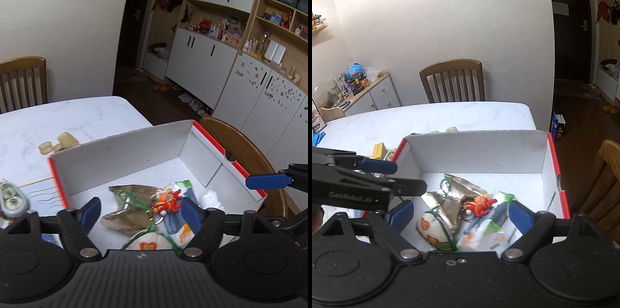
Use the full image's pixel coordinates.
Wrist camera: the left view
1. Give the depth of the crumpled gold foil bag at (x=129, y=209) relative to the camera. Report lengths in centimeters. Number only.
25.6
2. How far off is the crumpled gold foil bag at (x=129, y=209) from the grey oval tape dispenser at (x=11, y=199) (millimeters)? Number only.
213
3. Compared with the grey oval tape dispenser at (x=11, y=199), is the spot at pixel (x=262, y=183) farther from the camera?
no
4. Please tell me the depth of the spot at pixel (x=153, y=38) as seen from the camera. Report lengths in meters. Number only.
2.571
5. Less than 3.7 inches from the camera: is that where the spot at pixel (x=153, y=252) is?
yes
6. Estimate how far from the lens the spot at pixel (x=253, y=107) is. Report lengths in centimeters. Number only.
156.6
